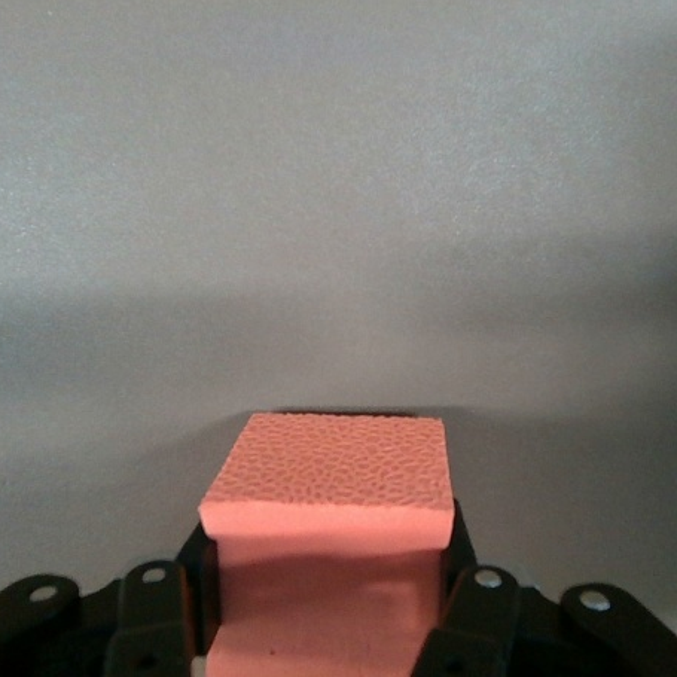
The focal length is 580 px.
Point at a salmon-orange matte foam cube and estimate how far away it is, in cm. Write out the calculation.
Pixel: (326, 509)
Edges: (219, 545), (445, 545)
Size in the image = 445 − 219 = 226 px
Physical size ≈ 5.2 cm
Distance = focal length × physical size ÷ size in the image = 580 × 5.2 ÷ 226 = 13.3 cm
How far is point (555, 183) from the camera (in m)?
0.19
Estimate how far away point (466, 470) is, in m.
0.20
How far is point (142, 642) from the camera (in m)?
0.09
